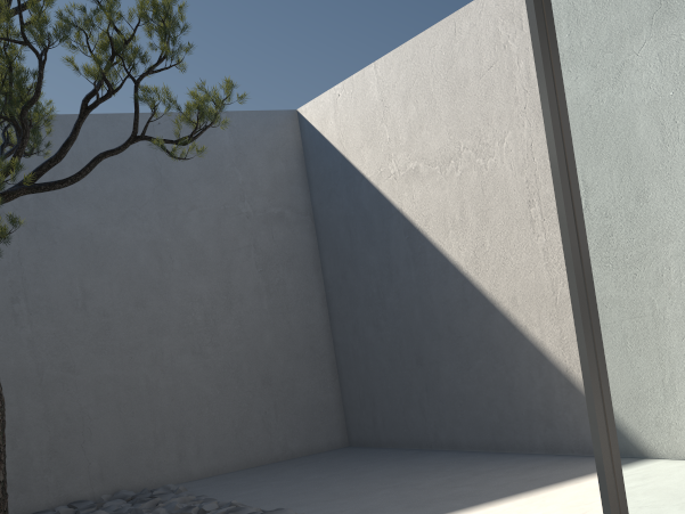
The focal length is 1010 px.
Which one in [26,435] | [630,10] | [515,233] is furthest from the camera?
[26,435]

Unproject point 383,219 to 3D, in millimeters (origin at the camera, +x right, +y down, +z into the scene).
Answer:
(297, -267, 7290)

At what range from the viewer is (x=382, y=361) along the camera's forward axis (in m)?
7.50

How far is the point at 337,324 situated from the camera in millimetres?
8044

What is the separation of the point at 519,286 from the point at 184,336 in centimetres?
277

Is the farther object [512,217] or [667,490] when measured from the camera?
[512,217]

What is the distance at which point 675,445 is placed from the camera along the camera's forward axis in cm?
187

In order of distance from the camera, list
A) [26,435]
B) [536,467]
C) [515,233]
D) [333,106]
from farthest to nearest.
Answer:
[333,106], [26,435], [515,233], [536,467]

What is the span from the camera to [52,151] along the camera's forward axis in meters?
7.33

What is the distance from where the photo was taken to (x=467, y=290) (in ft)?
21.2

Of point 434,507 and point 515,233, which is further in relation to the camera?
point 515,233

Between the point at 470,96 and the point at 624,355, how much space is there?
4592 mm

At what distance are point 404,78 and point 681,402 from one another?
5.22 m

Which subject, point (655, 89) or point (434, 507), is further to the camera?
point (434, 507)

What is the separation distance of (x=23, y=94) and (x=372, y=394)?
15.4ft

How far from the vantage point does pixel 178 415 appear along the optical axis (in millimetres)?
7463

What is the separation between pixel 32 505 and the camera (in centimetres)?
689

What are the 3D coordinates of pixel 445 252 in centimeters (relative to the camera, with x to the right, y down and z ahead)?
(68, -3, 665)

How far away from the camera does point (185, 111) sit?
139 inches

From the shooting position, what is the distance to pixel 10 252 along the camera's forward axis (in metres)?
7.09

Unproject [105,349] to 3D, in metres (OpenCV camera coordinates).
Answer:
(-1.69, 0.66, 7.29)

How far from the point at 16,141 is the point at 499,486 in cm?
296

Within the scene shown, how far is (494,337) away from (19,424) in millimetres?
3286
